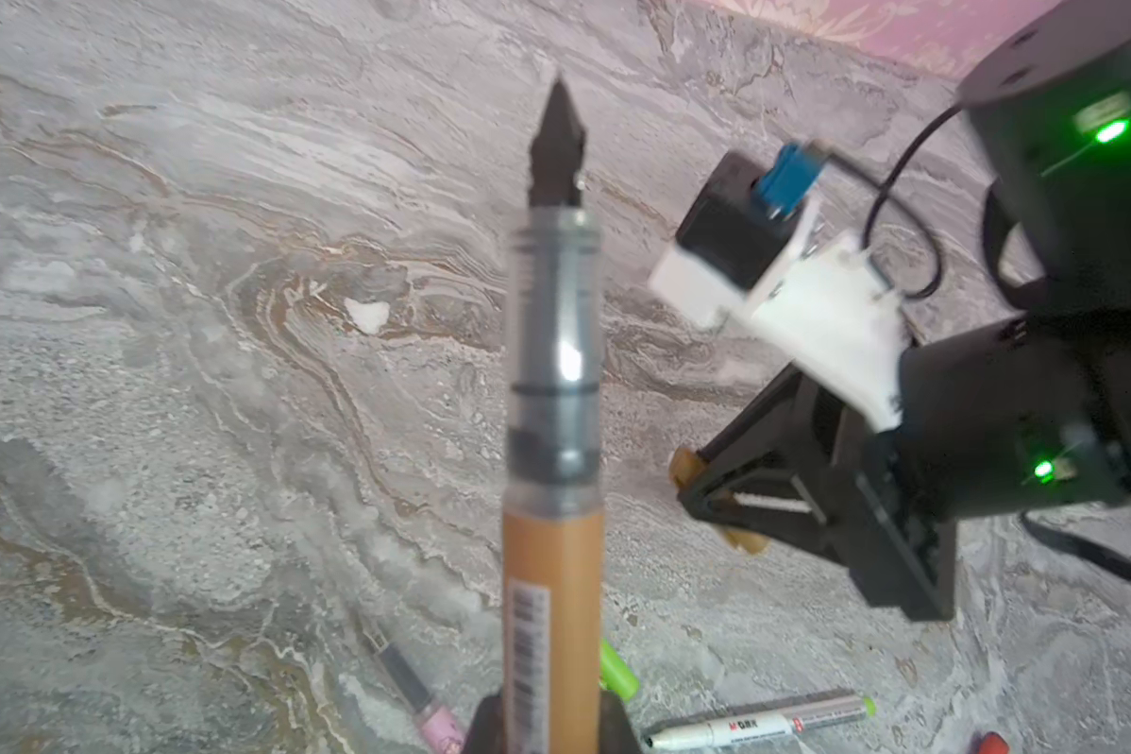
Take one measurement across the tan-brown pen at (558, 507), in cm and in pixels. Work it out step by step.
Real size ~ 1.1 cm
Opposite edges: (503, 507), (602, 507)
Size in pixels = 602 - 503 = 99 px
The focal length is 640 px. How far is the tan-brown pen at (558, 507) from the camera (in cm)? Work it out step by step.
Distance = focal length * real size / size in pixels = 640 * 1.1 / 99 = 7.1 cm
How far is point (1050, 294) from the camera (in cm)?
17.2
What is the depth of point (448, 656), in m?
0.259
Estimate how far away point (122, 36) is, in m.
0.322
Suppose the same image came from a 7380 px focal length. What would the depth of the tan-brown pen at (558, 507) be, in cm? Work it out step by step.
Distance = focal length * real size / size in pixels = 7380 * 1.1 / 99 = 82.0 cm
